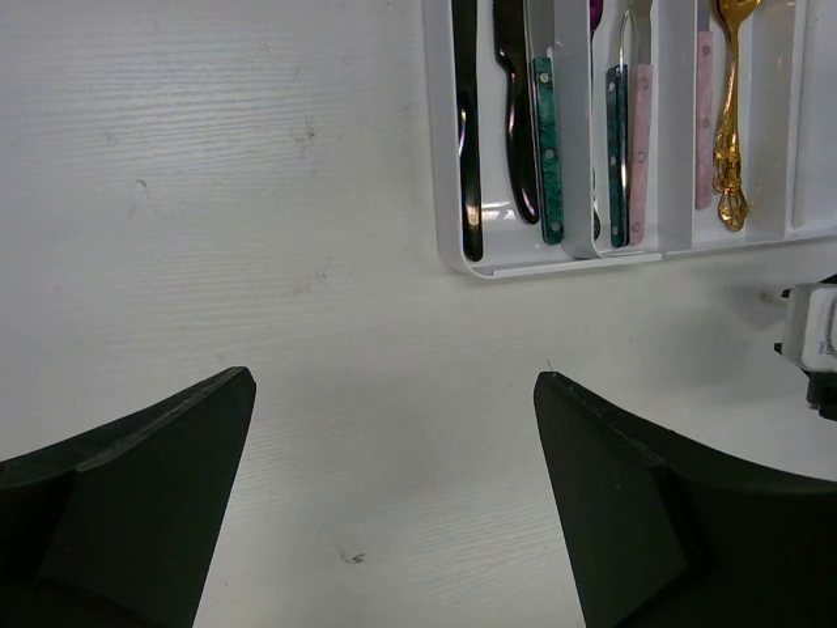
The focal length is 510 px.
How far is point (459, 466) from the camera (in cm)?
35.3
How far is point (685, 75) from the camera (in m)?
0.34
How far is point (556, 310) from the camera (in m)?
0.35
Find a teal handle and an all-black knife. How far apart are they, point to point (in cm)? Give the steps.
Teal handle: at (542, 66), depth ≈ 31.2 cm
All-black knife: at (510, 20), depth ≈ 30.4 cm
Offset in the image plane ≈ 3.2 cm
Depth offset = 31.2 - 30.4 = 0.8 cm
Total distance = √(offset in the image plane² + depth offset²) = √(3.2² + 0.8²) = 3.3 cm
